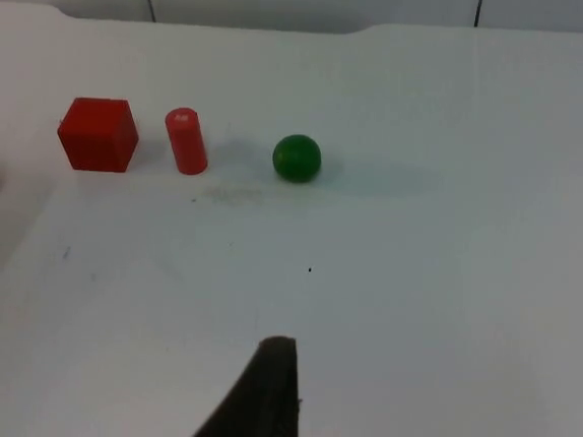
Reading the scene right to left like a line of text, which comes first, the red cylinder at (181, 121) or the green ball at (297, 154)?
the green ball
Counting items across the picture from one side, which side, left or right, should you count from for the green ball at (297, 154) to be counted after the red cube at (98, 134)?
left
